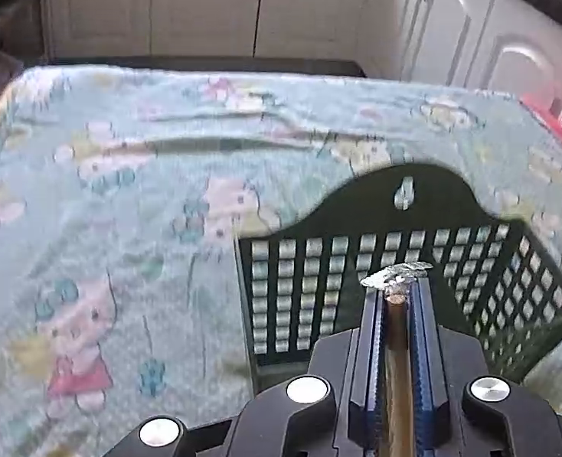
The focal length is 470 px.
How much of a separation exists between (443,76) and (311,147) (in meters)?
0.797

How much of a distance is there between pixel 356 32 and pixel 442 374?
1847mm

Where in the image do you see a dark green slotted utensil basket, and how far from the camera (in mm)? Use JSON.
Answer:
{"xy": [347, 211], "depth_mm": 239}

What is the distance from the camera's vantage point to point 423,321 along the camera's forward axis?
0.314 ft

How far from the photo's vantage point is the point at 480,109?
62.6cm

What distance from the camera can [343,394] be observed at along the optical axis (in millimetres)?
80

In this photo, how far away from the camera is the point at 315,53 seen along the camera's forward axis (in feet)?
5.853

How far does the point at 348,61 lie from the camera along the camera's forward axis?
5.940 ft

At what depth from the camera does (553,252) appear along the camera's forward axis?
0.413 meters

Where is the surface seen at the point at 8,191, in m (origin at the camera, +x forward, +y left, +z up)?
(0.416, 0.277, 0.029)

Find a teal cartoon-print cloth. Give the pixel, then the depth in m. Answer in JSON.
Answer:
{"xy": [83, 236], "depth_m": 0.386}

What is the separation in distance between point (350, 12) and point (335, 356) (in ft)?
5.895

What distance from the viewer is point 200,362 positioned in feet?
1.030

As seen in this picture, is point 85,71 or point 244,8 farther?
point 244,8

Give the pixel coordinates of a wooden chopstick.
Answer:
(400,435)

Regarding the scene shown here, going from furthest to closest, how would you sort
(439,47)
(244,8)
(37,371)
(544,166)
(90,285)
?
(244,8) → (439,47) → (544,166) → (90,285) → (37,371)

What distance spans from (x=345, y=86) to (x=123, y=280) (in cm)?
41.3

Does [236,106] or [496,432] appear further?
[236,106]

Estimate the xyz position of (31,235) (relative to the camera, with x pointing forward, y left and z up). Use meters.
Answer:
(0.380, 0.226, -0.010)

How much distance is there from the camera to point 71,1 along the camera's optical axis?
1484 mm
